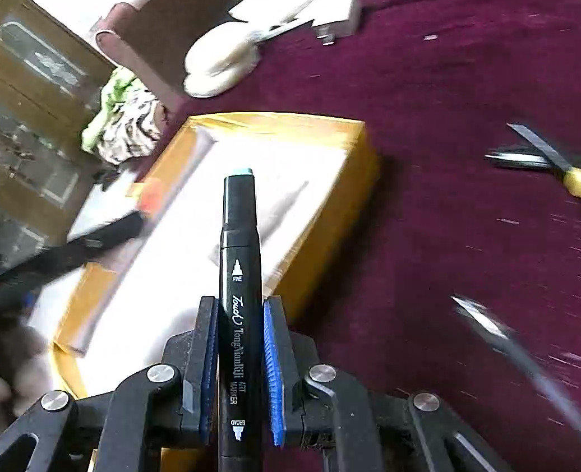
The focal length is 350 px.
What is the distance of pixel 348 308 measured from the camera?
0.209 metres

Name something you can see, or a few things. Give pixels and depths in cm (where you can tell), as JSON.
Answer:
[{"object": "black art marker", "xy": [238, 267], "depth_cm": 11.7}, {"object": "pen", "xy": [539, 378]}, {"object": "tray", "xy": [350, 154], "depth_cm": 21.1}]

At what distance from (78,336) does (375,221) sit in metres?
0.321

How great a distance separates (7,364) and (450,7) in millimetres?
480

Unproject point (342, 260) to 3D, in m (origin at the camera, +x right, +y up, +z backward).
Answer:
(0.035, -0.016, -0.227)

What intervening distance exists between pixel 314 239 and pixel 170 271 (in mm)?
164

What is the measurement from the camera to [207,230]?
30.7cm

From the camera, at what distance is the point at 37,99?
2.331m

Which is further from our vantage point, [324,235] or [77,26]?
[77,26]

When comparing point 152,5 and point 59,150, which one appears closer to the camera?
point 152,5

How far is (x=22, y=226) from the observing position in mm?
2422

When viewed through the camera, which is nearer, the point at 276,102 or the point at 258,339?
the point at 258,339

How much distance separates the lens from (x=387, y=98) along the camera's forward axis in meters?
0.269

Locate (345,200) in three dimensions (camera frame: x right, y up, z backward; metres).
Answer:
(0.036, 0.022, -0.219)

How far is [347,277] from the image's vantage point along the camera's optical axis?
0.718 ft

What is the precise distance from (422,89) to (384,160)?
0.075 m

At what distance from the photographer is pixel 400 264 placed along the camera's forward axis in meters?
0.203

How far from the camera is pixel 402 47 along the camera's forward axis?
0.939 ft
